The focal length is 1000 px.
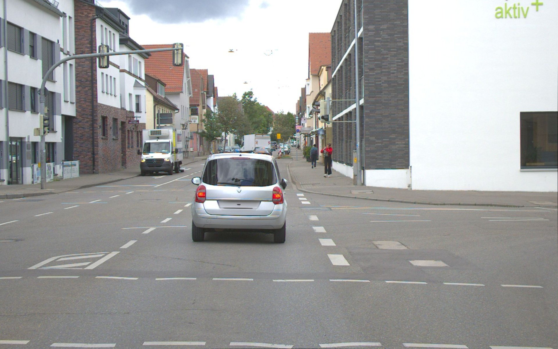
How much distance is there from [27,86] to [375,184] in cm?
1883

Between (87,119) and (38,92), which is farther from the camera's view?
(87,119)

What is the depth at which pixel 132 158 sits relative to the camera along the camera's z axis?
73.3m

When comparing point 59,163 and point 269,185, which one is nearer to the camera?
point 269,185

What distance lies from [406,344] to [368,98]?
34.7m

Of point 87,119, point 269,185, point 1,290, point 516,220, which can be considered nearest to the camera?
point 1,290

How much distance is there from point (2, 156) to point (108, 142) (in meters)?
17.9

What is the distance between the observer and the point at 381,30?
129 feet

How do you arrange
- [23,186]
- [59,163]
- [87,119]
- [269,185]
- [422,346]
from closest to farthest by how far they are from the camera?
1. [422,346]
2. [269,185]
3. [23,186]
4. [59,163]
5. [87,119]

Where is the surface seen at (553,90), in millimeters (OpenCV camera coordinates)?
(10826, -3141, 38950)

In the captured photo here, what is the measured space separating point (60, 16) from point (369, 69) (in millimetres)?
20265

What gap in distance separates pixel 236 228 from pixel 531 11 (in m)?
25.7

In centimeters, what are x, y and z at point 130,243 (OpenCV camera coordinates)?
(-255, 126, 1727)

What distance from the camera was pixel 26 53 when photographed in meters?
47.6

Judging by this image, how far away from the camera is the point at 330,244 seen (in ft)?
57.6

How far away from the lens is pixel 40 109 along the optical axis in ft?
165

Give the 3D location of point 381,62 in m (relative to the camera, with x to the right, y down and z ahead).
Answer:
(4.12, -4.24, 39.29)

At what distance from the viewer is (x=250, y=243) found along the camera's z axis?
57.8 feet

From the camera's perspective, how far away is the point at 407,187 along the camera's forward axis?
39206 millimetres

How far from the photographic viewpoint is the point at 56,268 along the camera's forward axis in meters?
13.5

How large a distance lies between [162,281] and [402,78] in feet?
92.5

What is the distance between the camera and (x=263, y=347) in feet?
26.6

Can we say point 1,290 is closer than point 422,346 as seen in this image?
No
